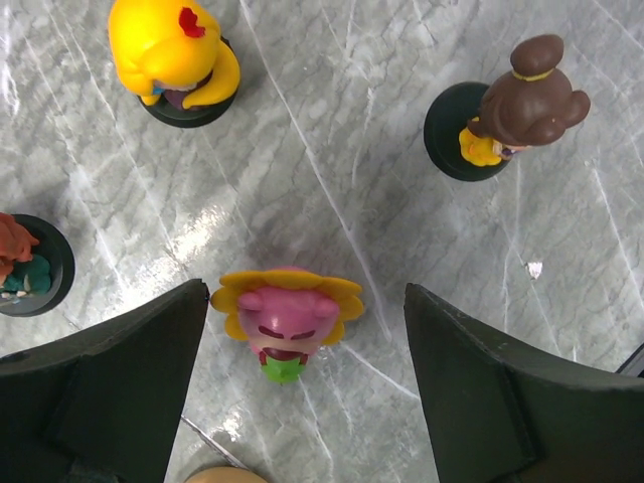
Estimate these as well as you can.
Query: Give me the side offset to the yellow toy at x=173, y=50, measured from the fingertips.
a: left by 40 mm
b: right by 40 mm
Result: a
Query: In this wrist-cam shot, is the brown-haired toy at x=523, y=101 on the left or the right side of the fingers?
a: right
b: left
Result: a
Query: From the jaws, how far left or right is the pink toy at x=287, y=320 in millimetres?
Result: left by 5 mm
